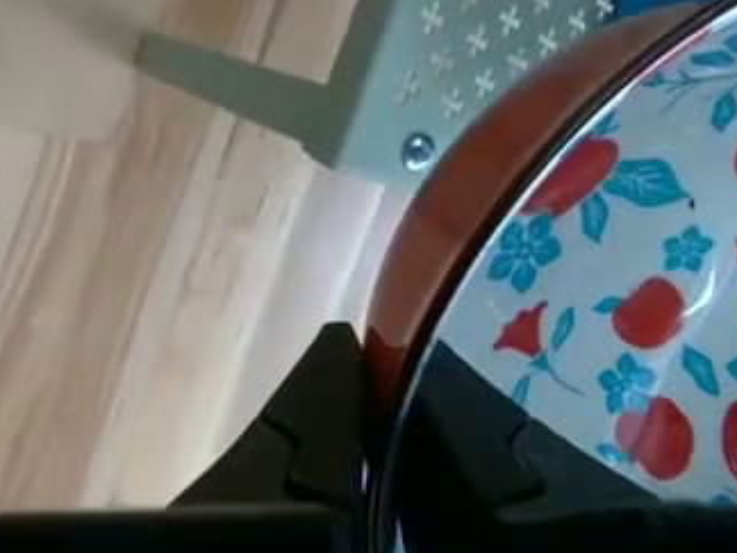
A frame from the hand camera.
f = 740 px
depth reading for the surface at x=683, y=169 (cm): 12.7
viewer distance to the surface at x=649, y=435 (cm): 14.5
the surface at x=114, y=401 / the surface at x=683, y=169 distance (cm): 26.8
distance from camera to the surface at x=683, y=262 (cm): 13.7
